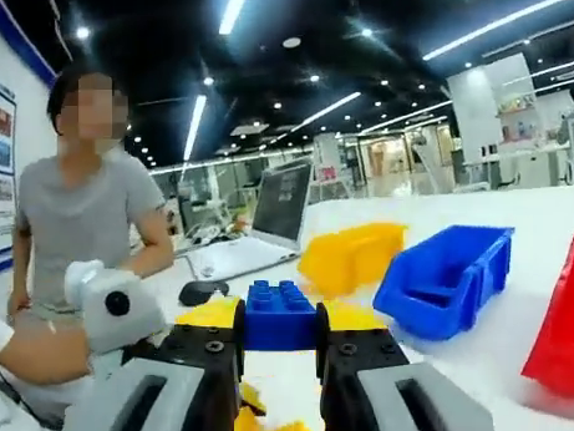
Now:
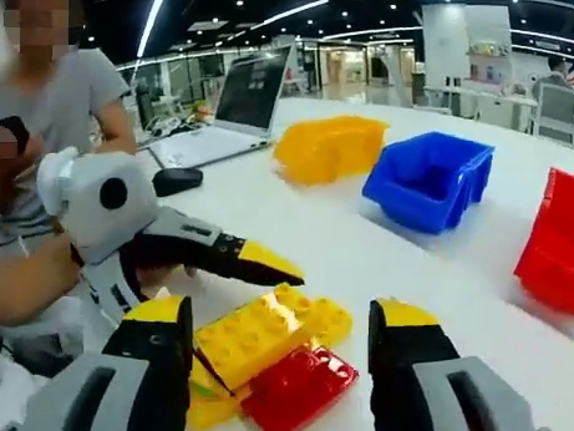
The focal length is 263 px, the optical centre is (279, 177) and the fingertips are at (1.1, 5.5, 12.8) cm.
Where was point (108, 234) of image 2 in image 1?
[113, 335]
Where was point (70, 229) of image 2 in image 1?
[84, 323]
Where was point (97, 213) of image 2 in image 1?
[104, 316]
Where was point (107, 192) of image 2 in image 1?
[111, 302]
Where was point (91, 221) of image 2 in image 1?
[99, 321]
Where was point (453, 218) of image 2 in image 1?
[467, 319]
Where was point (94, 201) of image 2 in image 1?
[101, 306]
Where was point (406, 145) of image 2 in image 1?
[421, 248]
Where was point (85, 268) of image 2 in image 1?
[93, 355]
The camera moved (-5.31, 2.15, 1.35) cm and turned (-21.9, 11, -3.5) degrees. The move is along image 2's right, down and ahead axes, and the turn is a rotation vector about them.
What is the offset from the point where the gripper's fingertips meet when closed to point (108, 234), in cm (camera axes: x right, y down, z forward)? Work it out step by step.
Match in image 1: (113, 335)
Lens distortion: too large to triangulate
Depth ≈ 15.1 cm
Right of the camera ≈ -11.8 cm
Down from the camera ≈ 3.9 cm
Offset = (right, down, depth) - fingertips = (-11.8, 3.9, 15.1) - (1.1, 5.5, 12.8) = (-12.9, -1.6, 2.3) cm
Between the fingers? no
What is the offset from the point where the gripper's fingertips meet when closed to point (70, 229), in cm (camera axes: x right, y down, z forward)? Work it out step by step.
Match in image 1: (84, 323)
Lens distortion: too large to triangulate
Depth ≈ 13.4 cm
Right of the camera ≈ -14.2 cm
Down from the camera ≈ 3.5 cm
Offset = (right, down, depth) - fingertips = (-14.2, 3.5, 13.4) - (1.1, 5.5, 12.8) = (-15.3, -2.0, 0.6) cm
Between the fingers? no
